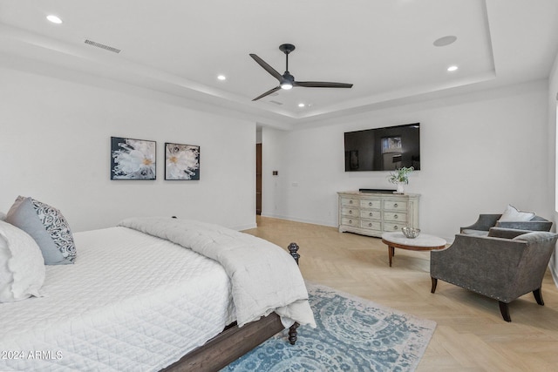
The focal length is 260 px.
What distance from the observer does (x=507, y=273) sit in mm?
2141

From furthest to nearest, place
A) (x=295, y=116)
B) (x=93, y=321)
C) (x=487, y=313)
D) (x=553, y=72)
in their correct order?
(x=295, y=116) > (x=553, y=72) > (x=487, y=313) > (x=93, y=321)

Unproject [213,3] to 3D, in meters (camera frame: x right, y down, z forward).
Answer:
(-0.62, -1.73, 2.48)

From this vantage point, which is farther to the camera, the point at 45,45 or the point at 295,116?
the point at 295,116

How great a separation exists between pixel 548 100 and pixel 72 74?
22.0 feet

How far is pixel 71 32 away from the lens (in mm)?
2941

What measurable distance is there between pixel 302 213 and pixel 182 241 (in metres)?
5.30

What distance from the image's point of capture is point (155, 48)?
3.31 m

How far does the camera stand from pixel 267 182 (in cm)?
800

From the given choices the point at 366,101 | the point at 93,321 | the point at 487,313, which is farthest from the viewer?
the point at 366,101

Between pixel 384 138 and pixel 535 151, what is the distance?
2.28 metres

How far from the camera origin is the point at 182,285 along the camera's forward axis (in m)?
1.32

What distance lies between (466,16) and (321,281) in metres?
3.15

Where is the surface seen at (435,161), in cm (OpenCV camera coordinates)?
(293, -46, 491)

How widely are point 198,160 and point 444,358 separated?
459 centimetres

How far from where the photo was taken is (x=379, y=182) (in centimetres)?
562

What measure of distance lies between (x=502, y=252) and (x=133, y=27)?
418cm

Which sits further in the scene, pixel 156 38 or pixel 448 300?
pixel 156 38

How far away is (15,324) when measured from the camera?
0.95 m

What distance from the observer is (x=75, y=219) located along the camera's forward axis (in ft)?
12.2

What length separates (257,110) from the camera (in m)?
5.66

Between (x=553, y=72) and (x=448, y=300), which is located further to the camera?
(x=553, y=72)

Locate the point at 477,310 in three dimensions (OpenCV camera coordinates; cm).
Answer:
(177, 111, 233)
